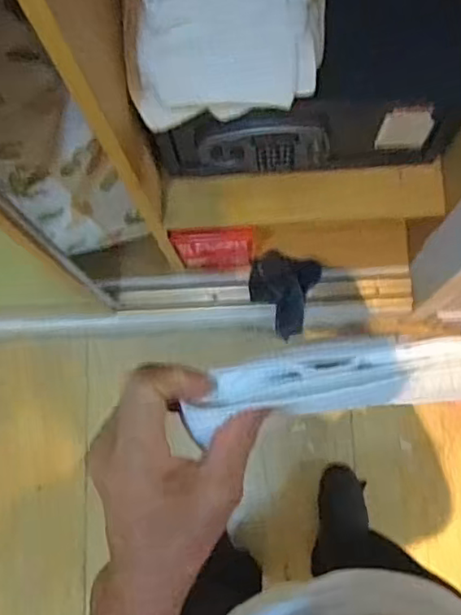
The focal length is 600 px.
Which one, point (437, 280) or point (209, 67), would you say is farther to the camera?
point (437, 280)

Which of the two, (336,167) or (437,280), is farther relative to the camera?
(437,280)

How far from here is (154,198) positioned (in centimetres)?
90.9

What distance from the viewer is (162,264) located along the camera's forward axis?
115.1cm

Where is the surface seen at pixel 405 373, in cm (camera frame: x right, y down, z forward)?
(9.1, 3.5, 30.6)

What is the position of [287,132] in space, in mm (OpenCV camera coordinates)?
(80, -237, 830)

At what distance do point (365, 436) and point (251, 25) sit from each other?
0.796 m

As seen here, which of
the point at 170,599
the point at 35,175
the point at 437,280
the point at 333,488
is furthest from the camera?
the point at 333,488

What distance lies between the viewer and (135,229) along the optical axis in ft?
3.616

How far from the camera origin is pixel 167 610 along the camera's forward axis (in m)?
0.291

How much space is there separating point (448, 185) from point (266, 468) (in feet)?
2.114

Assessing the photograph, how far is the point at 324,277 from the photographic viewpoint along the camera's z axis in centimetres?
116.7

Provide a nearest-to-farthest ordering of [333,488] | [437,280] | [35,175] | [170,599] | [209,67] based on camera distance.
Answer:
[170,599], [209,67], [35,175], [437,280], [333,488]

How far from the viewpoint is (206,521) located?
295mm

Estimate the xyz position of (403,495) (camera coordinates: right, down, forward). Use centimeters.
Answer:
(34.4, 37.1, 115.5)

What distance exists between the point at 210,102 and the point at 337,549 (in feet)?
2.639

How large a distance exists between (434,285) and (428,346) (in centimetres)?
77.9

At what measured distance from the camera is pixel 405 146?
34.30 inches

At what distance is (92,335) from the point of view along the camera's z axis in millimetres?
1265

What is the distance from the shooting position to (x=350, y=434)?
119.0 cm

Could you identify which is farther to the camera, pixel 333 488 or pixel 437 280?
pixel 333 488

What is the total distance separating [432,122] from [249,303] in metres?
0.490

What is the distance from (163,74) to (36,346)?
2.310 ft
